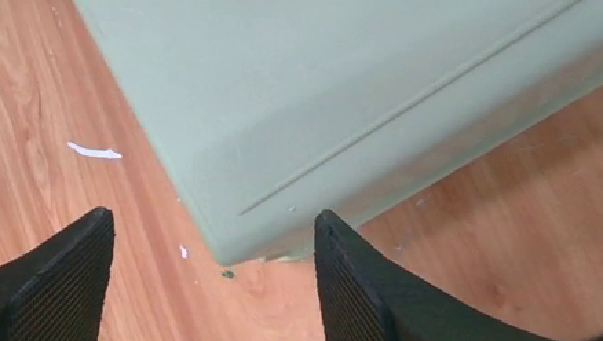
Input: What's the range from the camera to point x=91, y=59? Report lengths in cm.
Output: 29.9 centimetres
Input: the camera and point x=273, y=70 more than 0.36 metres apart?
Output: no
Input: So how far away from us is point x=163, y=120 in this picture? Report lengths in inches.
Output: 7.7 inches
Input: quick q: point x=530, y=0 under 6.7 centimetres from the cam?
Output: no
